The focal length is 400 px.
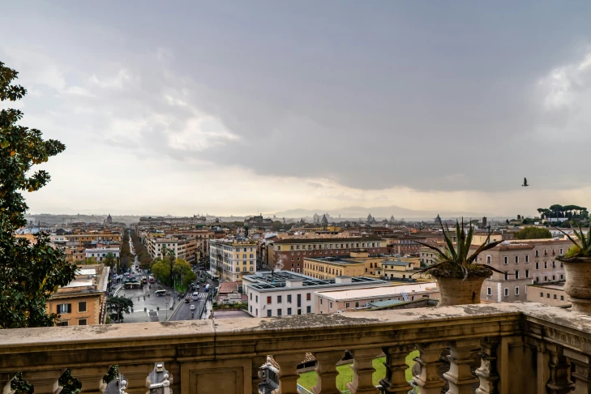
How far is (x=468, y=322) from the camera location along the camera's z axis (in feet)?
9.44

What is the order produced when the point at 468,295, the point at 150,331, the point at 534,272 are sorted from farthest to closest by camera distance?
the point at 534,272 > the point at 468,295 > the point at 150,331

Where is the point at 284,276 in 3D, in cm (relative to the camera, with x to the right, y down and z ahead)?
(-168, 1193, 6036)

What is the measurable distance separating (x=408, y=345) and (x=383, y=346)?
0.63 ft

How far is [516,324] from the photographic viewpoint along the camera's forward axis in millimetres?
3020

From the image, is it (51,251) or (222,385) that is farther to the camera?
(51,251)

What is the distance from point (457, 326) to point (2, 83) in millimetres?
7951

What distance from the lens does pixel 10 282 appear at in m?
6.69

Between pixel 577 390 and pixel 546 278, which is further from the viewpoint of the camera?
pixel 546 278

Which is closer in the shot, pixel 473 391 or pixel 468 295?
pixel 473 391

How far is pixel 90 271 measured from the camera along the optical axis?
142 ft

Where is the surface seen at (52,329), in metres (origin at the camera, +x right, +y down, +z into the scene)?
(-1.52, 0.83, 2.52)

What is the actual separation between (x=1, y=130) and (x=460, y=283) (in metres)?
7.38

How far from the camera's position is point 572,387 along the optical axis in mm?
2851

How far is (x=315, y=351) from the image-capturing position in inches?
100

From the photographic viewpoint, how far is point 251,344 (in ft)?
8.07

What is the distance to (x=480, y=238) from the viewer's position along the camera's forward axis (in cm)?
4461

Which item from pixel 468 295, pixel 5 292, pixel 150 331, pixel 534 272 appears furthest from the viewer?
pixel 534 272

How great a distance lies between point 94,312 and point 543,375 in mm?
33831

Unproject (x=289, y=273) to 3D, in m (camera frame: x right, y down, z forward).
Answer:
(-1.00, 12.19, 63.66)

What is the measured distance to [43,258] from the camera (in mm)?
6897

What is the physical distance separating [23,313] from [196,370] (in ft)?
17.9

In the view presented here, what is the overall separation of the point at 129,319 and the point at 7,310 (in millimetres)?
55899
